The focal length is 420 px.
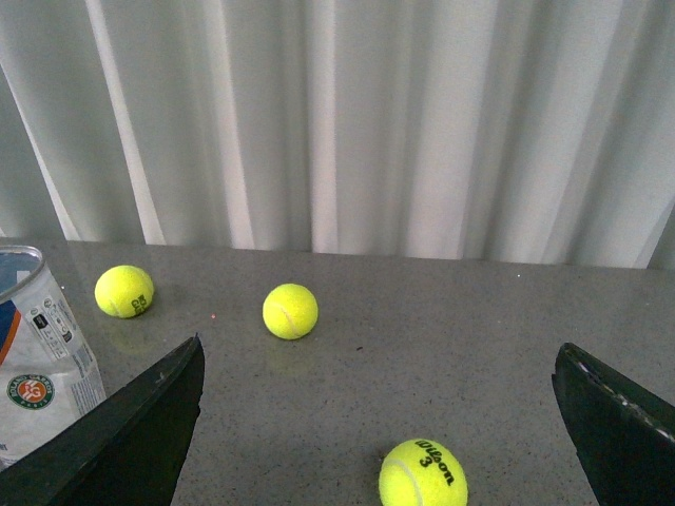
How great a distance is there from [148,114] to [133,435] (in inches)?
25.24

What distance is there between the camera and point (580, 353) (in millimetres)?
92

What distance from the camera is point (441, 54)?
0.551 m

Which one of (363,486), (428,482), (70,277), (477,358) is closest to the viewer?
(428,482)

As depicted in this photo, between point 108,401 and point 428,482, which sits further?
point 428,482

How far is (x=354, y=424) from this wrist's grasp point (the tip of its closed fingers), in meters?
0.347

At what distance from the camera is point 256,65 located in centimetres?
57.4

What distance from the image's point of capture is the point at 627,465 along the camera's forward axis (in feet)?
0.253

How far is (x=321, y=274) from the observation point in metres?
0.662

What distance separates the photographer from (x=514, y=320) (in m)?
0.566

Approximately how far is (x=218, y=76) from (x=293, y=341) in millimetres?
375

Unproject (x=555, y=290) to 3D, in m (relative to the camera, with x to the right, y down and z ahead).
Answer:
(0.329, 0.049, 0.633)

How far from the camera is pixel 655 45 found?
544 mm

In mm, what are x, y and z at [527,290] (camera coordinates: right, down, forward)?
(287, 49, 632)

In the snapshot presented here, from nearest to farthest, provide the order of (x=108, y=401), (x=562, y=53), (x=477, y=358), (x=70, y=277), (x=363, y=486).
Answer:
(x=108, y=401) < (x=363, y=486) < (x=477, y=358) < (x=562, y=53) < (x=70, y=277)

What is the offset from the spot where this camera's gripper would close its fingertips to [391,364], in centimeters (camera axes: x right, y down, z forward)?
(5.5, 10.1, 38.9)

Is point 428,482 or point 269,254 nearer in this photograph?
point 428,482

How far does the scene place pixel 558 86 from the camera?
562 millimetres

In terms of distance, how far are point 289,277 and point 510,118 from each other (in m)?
0.410

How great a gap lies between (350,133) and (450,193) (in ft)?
0.591

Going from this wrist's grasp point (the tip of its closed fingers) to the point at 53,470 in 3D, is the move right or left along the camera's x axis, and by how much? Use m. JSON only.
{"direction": "left", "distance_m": 0.049}

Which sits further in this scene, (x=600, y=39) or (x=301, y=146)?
(x=301, y=146)

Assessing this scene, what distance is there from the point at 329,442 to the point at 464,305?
0.293 meters

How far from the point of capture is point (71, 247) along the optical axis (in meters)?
0.731

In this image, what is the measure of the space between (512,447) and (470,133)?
1.339ft

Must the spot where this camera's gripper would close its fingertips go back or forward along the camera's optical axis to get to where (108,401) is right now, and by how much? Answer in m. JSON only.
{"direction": "back", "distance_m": 0.025}

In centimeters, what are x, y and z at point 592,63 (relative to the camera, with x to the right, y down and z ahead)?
(32.4, -24.8, 53.0)
